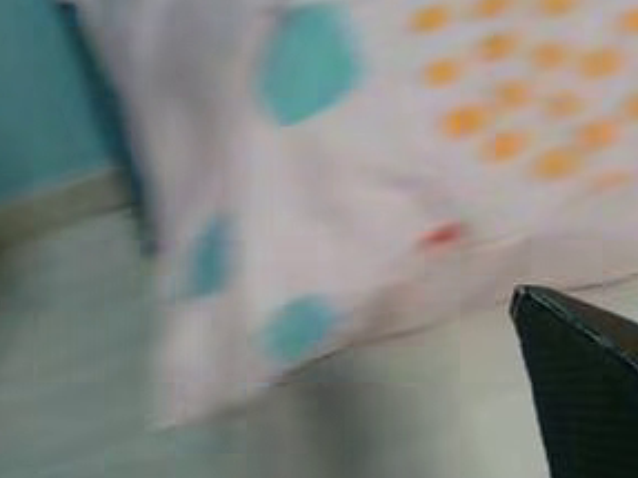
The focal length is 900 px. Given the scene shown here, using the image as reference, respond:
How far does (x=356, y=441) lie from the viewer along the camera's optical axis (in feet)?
1.25

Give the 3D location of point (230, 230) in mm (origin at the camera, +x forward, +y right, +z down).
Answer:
(378, -37, -4)

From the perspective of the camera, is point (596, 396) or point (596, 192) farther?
point (596, 192)

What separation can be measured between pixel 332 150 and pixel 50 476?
0.60 metres

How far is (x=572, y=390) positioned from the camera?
10.4cm

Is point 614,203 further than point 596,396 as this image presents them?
Yes

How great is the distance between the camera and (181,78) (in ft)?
1.41

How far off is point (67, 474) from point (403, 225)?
59.8cm

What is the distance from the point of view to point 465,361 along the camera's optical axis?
0.38 m

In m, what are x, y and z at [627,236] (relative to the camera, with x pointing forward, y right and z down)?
(0.375, 0.118, -0.002)

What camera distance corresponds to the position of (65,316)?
91.8 cm

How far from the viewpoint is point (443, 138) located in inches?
14.08

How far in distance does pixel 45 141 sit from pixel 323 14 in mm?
578

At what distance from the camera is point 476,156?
0.36 meters

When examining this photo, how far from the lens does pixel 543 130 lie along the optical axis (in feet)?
1.18

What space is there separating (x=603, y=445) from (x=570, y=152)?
0.915 ft

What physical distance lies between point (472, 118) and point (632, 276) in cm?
9.6

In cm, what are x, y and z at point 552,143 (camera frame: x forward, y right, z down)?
(36.1, 8.7, -3.7)

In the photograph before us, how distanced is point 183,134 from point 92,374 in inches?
20.46

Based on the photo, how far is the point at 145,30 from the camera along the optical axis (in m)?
0.46

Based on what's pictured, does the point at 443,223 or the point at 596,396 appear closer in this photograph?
the point at 596,396
